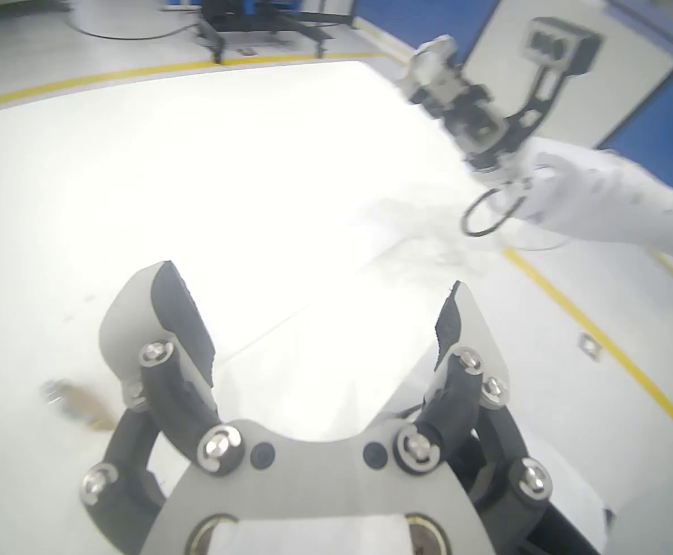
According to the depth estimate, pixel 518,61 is 2.23 meters from the camera.
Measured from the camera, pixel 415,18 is 2.58 meters away.
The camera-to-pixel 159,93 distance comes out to 0.40 meters.
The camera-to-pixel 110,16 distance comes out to 1.78 meters.
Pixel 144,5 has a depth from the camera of 2.02 meters.
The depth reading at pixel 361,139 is 0.51 meters.
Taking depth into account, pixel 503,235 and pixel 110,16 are 3.15 meters apart.
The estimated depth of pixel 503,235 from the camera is 0.50 meters.
